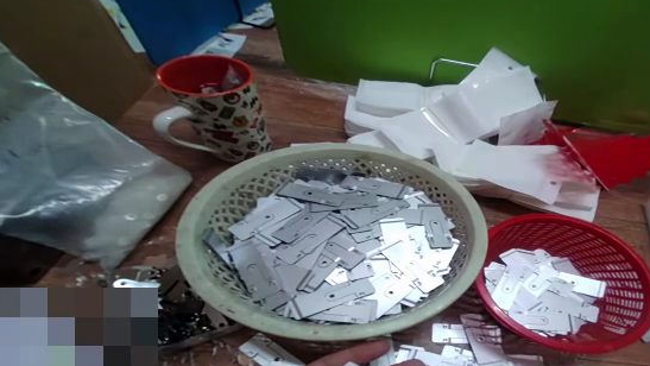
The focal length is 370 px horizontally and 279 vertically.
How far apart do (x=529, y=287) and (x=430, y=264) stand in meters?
0.117

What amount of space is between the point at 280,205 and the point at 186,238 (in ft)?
0.288

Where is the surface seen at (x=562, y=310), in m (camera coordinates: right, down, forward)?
(0.217, 0.156, 0.289)

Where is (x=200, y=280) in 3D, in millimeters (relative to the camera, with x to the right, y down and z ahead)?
(-82, 89, 273)

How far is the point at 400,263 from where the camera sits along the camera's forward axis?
299mm

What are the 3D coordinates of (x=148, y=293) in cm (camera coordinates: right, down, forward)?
(-13.2, 11.5, 32.1)

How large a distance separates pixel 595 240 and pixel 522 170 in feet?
0.436

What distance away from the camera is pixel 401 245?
0.312 m

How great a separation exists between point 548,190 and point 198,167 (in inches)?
15.42

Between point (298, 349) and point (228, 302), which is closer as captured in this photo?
point (228, 302)

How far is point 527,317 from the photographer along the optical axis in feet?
0.944

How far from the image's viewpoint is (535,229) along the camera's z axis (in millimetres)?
330

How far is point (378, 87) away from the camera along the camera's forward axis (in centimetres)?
53.0

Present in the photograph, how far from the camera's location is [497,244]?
0.340 meters

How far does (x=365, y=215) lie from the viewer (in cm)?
33.8

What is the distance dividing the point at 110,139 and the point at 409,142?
0.922 feet

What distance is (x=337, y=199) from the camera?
1.169 feet

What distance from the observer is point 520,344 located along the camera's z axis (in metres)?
0.284

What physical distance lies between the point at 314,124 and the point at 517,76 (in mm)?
273
